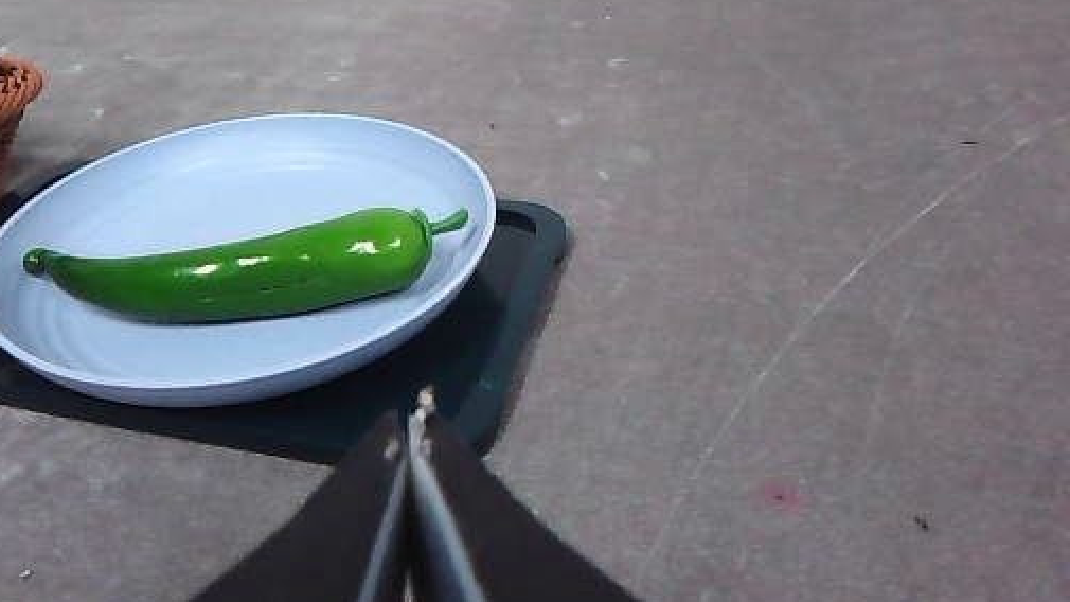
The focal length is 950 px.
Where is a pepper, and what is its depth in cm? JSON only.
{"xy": [361, 255], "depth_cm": 34.4}
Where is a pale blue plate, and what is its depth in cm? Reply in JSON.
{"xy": [272, 172], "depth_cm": 44.3}
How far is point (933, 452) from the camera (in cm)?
28.4
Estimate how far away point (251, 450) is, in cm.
31.1
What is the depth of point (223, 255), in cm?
34.6
